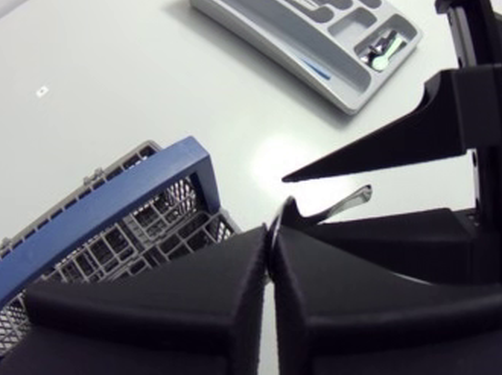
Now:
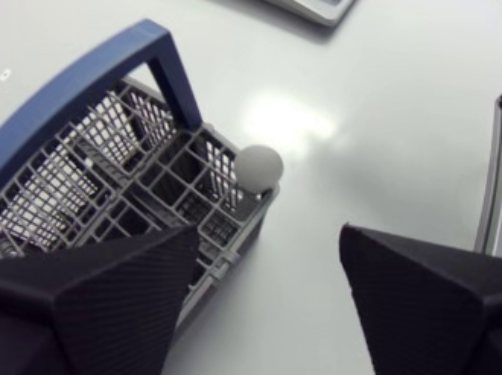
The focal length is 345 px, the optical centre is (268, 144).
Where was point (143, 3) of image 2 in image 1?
[180, 53]
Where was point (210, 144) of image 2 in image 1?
[222, 226]
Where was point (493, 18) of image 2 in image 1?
out of view
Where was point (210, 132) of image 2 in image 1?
[225, 217]
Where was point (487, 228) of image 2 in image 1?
hidden
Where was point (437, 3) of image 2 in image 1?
hidden
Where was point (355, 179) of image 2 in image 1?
hidden
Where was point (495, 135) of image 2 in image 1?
hidden
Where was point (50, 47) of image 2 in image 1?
[87, 76]
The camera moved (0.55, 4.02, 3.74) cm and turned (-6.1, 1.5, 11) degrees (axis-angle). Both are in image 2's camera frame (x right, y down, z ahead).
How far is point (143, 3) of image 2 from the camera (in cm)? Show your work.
Same point in image 1: (180, 53)
Lens distortion: too large to triangulate
Depth: about 43.4 cm
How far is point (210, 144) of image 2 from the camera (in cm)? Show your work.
Same point in image 1: (222, 226)
Lens distortion: small
Without the rotation = (222, 226) rotated by (6.1, -1.5, -11) degrees = (227, 196)
Disparity in y = 196 - 144 = 52 px
Pixels from centre = 196 - 144 = 52 px
Depth = (focal length * move down - pixels from centre * move ahead) / disparity = (345 * 4.02 - 52 * 3.74) / 52 = (1386.9 - 194.48) / 52 = 1192.42 / 52 = 22.9 cm
